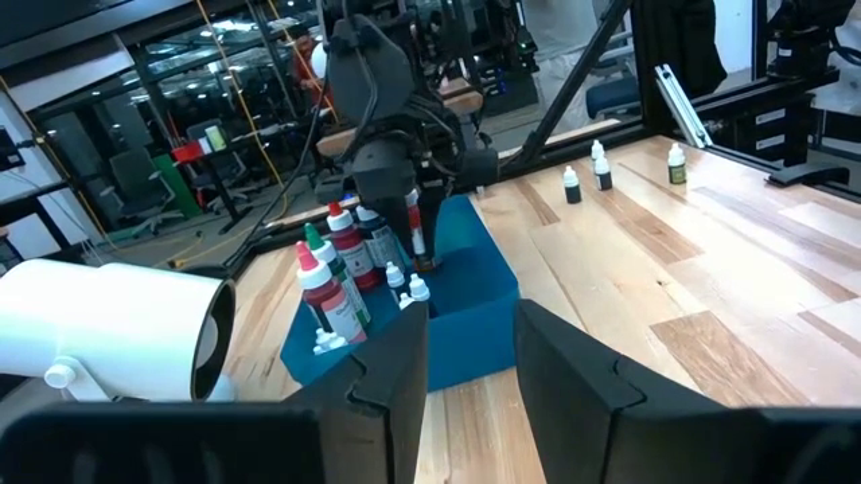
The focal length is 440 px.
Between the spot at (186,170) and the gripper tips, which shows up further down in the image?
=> the gripper tips
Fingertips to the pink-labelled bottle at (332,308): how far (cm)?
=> 28.8 centimeters
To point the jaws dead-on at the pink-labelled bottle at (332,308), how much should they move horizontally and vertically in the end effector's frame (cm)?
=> left by 9.9 centimeters; down by 12.5 centimeters
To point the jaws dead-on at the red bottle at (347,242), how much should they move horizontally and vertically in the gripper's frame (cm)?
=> left by 10.6 centimeters; down by 10.4 centimeters
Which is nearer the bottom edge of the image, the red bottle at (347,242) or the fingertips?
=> the fingertips
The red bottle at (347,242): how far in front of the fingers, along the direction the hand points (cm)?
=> 35.3 centimeters
